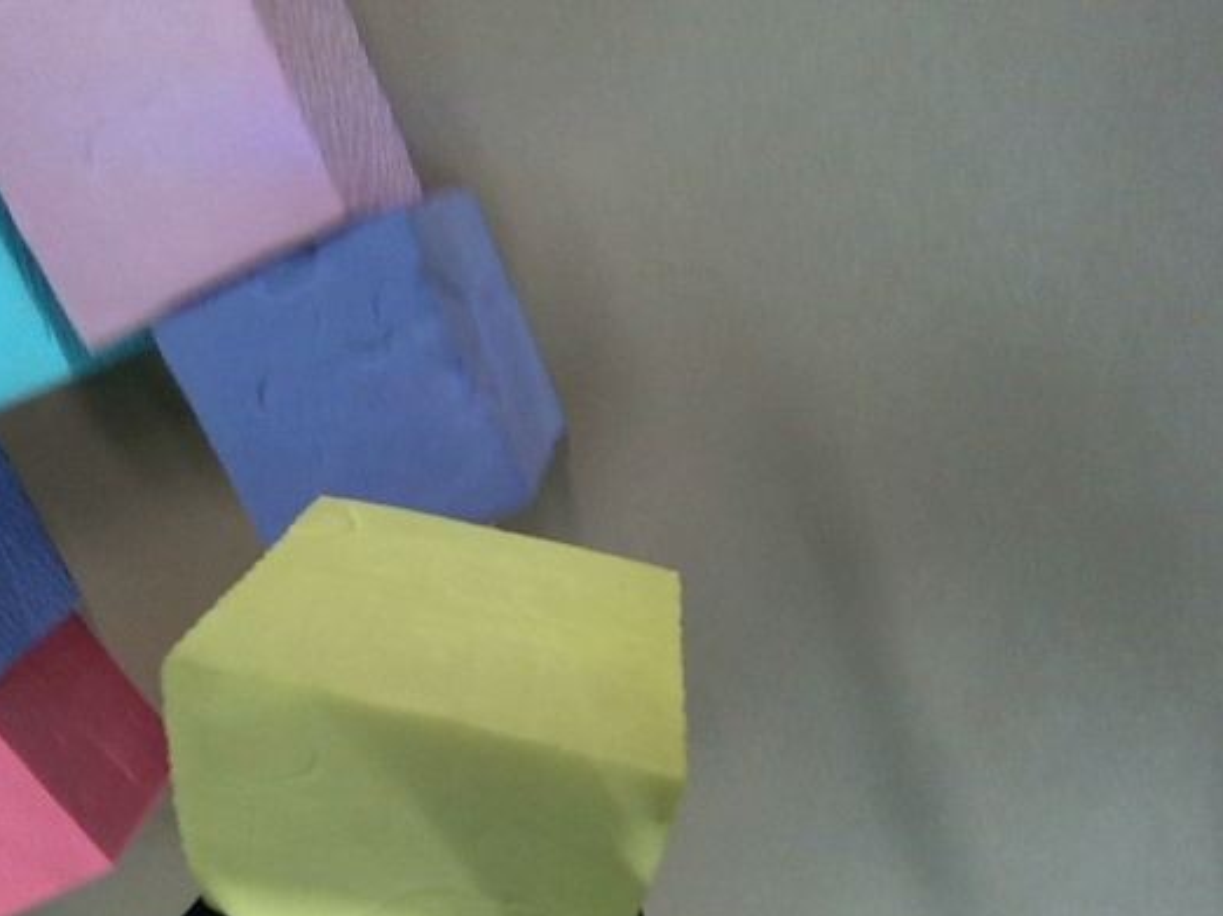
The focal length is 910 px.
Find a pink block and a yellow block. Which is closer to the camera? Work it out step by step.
Pink block: pixel (8, 797), depth ~ 23.8 cm
Yellow block: pixel (425, 713), depth ~ 10.3 cm
Comparison: 10.3 < 23.8
Closer to the camera: yellow block
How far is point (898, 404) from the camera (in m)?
0.21
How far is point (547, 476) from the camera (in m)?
0.23
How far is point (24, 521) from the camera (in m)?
0.27
